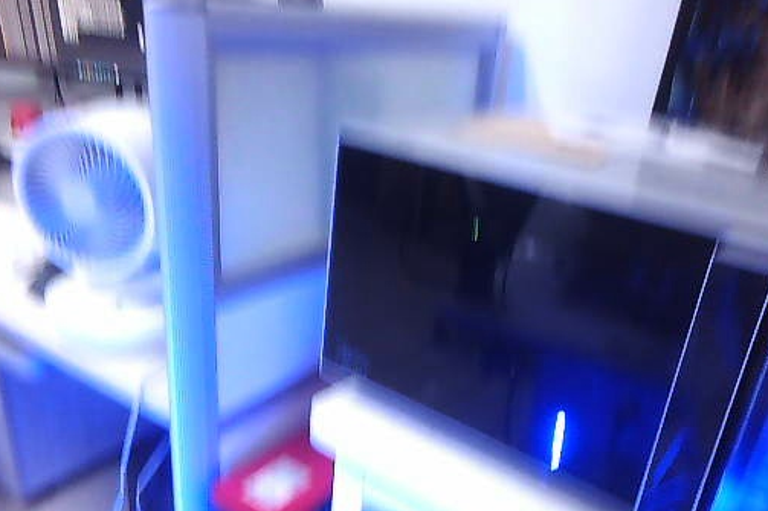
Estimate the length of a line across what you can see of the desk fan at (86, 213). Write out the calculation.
Physical size ≈ 28.9 cm
Edge pixels: (80, 108), (94, 344)
Size in the image = √((94 - 80)² + (344 - 108)²) = 236 px
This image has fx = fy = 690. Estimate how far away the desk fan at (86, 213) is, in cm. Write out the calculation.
Distance = focal length · physical size / size in the image = 690 · 28.9 / 236 = 84.5 cm
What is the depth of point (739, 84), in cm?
84.8
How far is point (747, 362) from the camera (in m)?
0.454
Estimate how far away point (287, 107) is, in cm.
75.3
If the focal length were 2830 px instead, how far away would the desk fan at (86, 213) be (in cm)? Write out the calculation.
Distance = focal length · physical size / size in the image = 2830 · 28.9 / 236 = 346.6 cm
